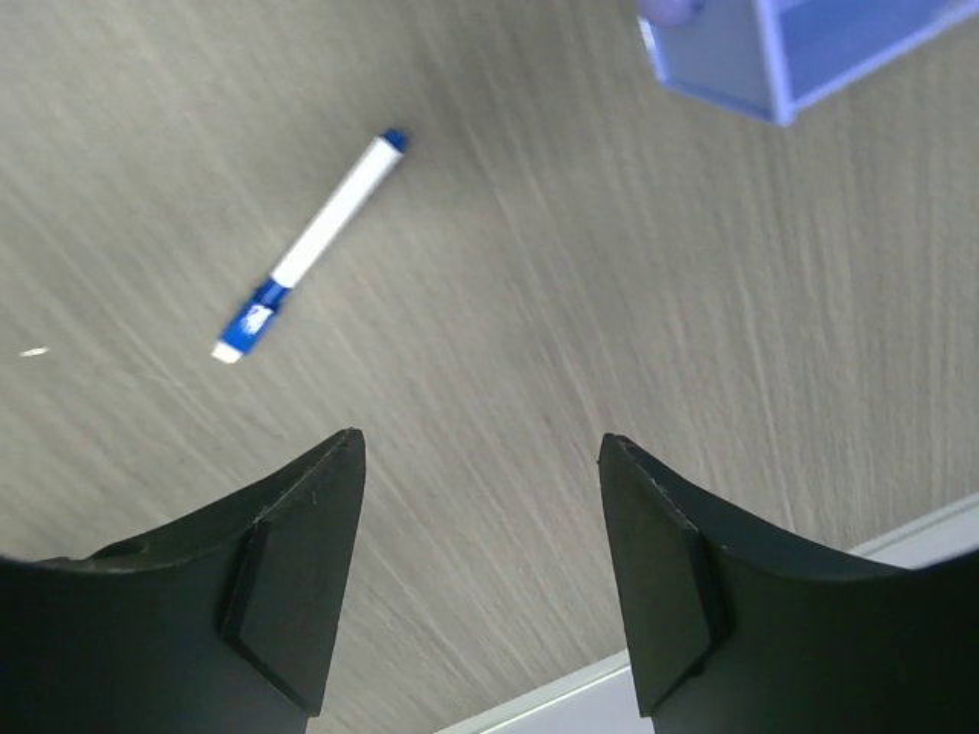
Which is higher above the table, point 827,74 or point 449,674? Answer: point 827,74
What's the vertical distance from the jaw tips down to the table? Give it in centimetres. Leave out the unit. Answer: 11.5
